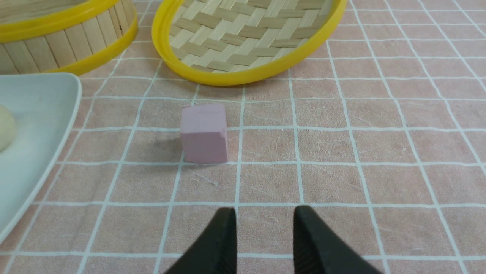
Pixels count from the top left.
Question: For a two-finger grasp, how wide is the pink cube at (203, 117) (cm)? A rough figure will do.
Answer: 4 centimeters

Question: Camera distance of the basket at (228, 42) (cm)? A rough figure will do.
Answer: 40 centimeters

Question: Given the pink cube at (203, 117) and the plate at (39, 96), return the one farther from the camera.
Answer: the plate

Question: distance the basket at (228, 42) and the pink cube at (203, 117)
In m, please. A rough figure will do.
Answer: 0.16 meters

